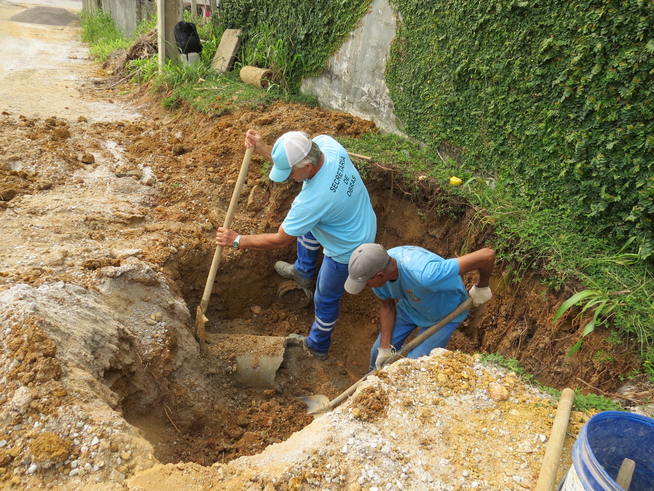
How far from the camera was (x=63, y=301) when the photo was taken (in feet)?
8.18

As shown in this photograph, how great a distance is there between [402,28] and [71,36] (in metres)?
13.6

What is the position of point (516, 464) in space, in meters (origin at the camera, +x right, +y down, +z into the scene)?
(0.98, 1.13, 2.07)

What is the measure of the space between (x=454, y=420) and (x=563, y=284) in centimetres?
166

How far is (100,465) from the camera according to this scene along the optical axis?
1.84 meters

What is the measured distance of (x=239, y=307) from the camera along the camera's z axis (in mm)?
4371

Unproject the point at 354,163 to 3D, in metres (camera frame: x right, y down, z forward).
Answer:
(0.32, -0.94, 4.56)

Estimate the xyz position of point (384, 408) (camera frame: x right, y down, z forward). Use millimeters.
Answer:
(330, 939, 2305)

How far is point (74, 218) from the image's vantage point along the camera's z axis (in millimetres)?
3559

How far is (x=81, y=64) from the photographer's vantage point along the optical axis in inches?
394

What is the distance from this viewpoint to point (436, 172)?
4.45m

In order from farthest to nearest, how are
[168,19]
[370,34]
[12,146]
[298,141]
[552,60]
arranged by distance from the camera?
[168,19]
[370,34]
[12,146]
[552,60]
[298,141]

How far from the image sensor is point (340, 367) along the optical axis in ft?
13.4

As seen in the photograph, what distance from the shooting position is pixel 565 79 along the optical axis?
335 cm

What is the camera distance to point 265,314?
4508 mm

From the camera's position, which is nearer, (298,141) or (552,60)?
(298,141)

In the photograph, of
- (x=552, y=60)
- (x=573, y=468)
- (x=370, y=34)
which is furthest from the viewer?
(x=370, y=34)

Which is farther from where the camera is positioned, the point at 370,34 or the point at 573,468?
the point at 370,34

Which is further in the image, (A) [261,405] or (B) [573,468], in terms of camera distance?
(A) [261,405]

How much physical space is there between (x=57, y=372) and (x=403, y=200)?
11.9 ft

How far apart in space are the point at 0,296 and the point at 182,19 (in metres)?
7.27

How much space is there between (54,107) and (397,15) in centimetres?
537

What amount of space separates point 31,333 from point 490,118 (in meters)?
4.14
